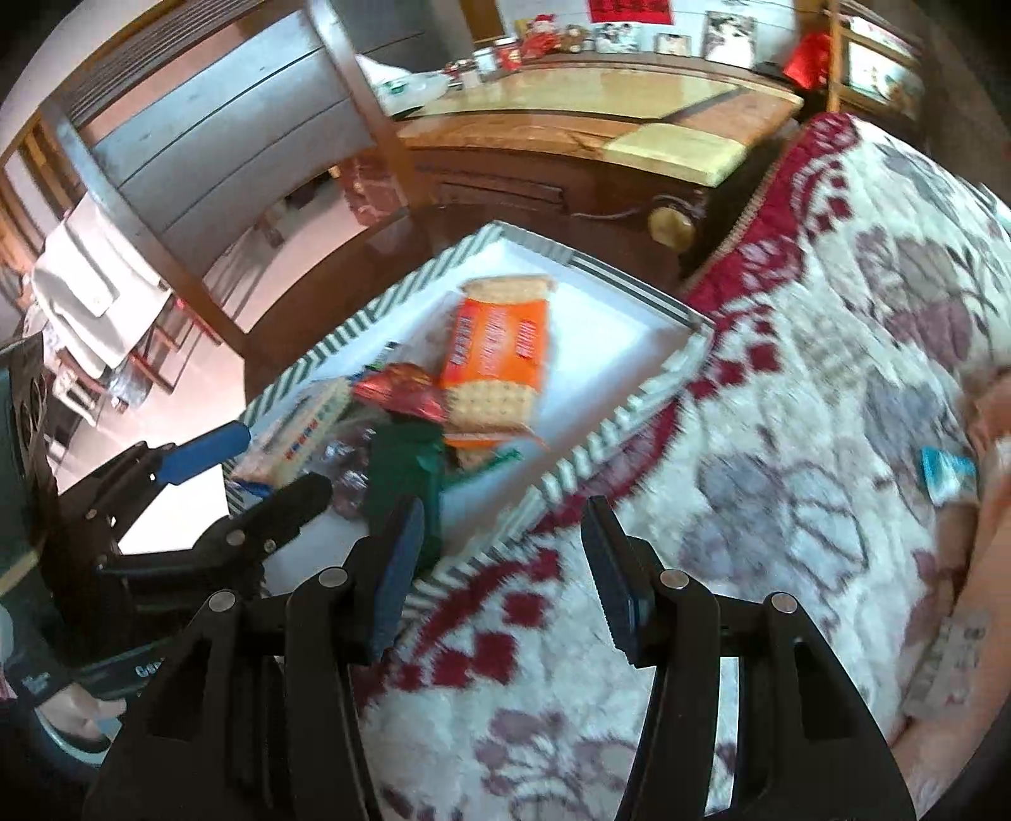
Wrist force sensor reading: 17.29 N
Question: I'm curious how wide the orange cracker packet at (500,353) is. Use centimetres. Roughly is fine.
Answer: 6

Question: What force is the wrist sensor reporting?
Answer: 17.29 N

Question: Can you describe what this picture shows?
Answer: An open black gripper is above a floral bedspread, next to a striped-edged box of packaged snacks, with another gripper on the left and wooden furniture behind.

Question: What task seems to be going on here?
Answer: Grippers seem to be sorting or picking up packaged snacks around a shallow box.

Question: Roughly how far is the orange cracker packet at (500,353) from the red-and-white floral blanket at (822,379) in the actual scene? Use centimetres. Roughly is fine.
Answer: 24

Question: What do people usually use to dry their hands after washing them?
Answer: A towel

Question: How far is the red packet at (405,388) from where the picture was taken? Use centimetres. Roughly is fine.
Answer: 20

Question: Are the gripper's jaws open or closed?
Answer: The gripper's jaws are open.

